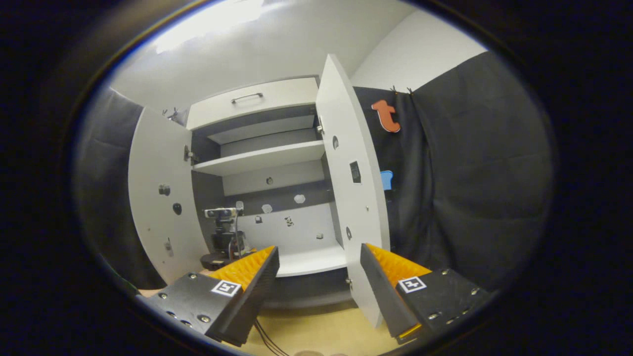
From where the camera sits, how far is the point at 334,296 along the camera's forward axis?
1.626ft

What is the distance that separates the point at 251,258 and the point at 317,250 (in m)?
0.599

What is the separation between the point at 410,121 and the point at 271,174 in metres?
1.019

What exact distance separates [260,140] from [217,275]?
72.6cm

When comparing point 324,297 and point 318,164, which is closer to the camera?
point 324,297

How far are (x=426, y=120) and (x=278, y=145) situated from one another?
1.047 m

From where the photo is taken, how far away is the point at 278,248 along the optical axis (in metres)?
0.694

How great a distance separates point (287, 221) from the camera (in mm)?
715

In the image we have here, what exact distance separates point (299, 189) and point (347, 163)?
0.463m

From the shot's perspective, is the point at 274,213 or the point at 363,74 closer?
the point at 274,213

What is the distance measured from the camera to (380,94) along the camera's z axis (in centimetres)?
92.4

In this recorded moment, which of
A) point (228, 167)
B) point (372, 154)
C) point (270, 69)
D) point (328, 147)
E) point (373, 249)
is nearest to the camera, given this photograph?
point (373, 249)

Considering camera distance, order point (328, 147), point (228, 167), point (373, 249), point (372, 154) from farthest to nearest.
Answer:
point (228, 167) > point (328, 147) > point (372, 154) > point (373, 249)

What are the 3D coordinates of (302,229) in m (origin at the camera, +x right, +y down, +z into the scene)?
(-0.069, 0.259, 0.723)

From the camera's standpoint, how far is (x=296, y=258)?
56.8 centimetres

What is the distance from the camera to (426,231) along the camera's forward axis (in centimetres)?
90.2

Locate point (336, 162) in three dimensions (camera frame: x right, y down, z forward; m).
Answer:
(0.047, -0.055, 0.386)

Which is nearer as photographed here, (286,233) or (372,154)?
(372,154)

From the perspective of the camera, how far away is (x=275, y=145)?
71.5cm

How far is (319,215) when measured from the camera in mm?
739

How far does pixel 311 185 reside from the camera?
2.440 feet

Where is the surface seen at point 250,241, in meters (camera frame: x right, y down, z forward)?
(-0.325, 0.331, 0.677)

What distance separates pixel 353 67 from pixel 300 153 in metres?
2.233
